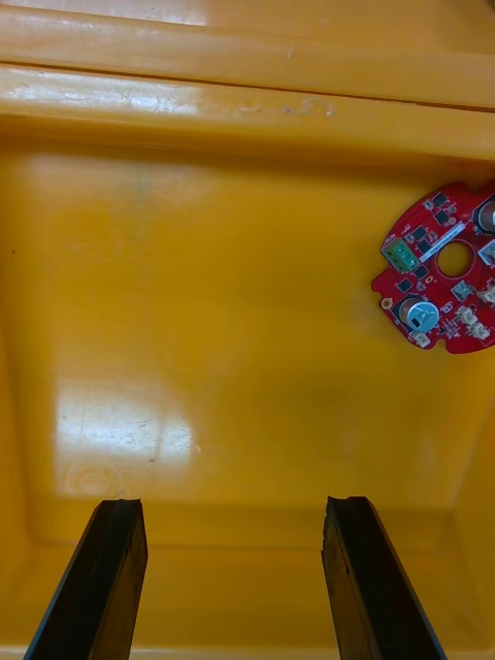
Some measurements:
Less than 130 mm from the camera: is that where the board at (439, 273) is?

No.

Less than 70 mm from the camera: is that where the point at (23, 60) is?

No.

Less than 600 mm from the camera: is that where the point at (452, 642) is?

Yes.

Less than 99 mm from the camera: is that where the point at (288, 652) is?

No.

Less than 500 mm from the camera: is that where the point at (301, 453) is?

Yes.

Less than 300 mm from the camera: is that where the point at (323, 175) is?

Yes.

